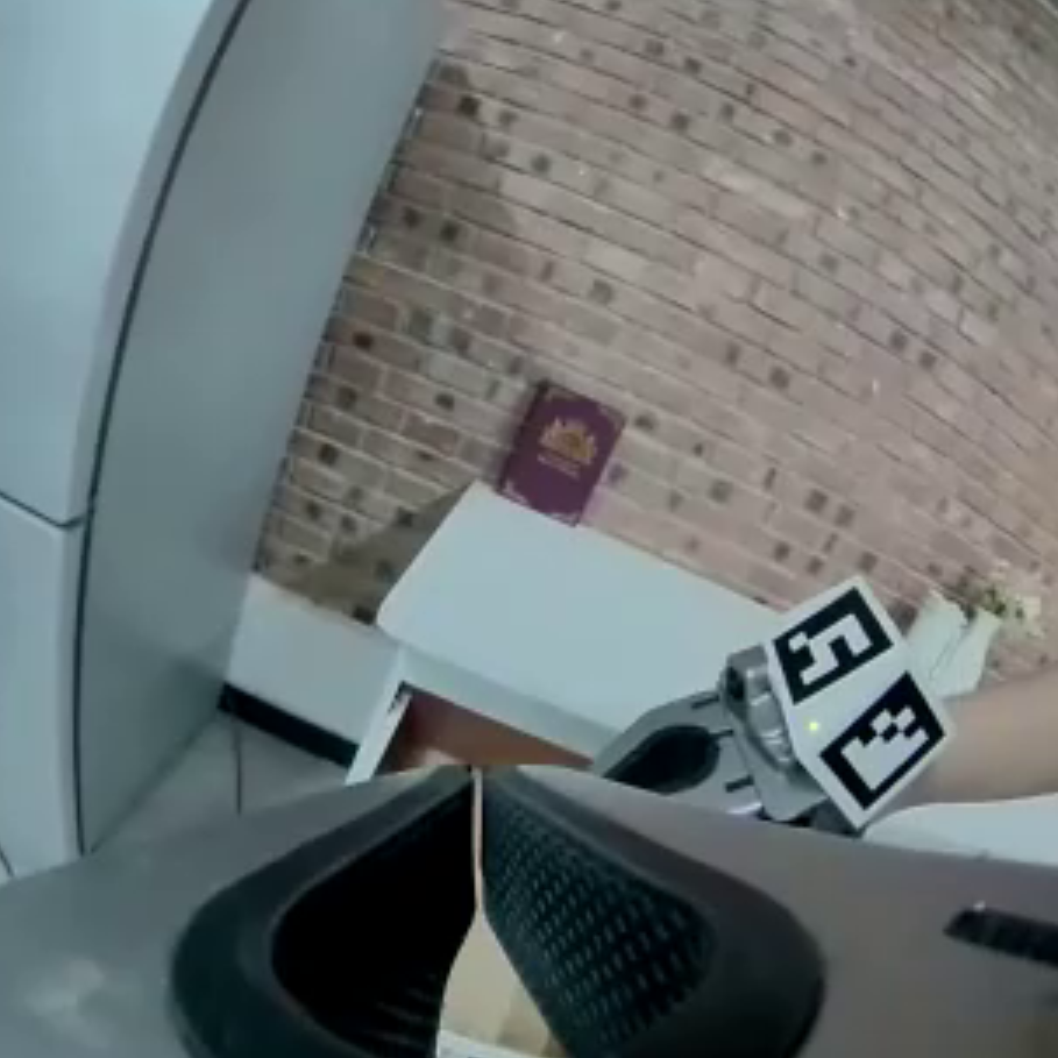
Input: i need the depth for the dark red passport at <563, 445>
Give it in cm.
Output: roughly 88.2 centimetres
